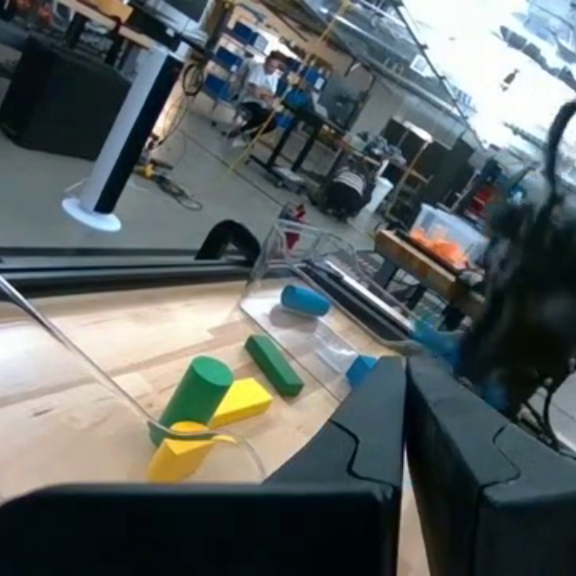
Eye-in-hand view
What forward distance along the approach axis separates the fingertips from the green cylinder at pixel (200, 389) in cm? 18.6 centimetres
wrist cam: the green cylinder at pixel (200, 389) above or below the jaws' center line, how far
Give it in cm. down by 11.2 centimetres
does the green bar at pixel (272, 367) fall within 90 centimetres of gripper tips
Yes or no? yes
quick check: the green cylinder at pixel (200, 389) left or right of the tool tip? left
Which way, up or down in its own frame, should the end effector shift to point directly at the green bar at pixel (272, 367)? down
